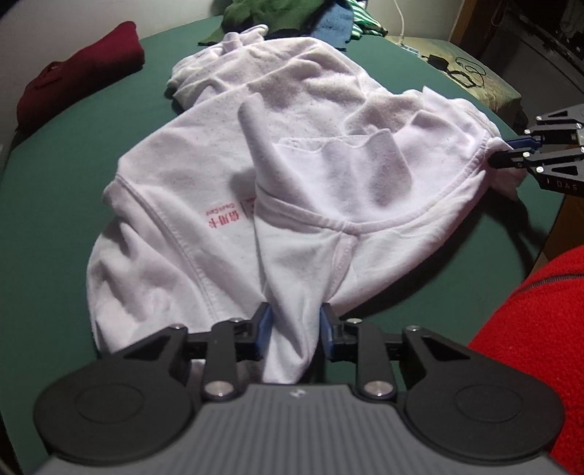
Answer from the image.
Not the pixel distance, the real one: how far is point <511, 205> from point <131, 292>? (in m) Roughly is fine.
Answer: Somewhere around 0.37m.
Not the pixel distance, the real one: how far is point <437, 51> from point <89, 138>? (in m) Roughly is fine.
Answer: Somewhere around 1.18m.
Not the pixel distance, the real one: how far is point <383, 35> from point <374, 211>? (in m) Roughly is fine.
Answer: Somewhere around 0.54m.
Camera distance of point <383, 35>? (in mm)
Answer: It's about 466mm away.
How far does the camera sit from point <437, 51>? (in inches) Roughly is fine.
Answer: It's about 31in away.
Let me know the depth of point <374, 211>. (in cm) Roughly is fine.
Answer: 20cm from the camera.
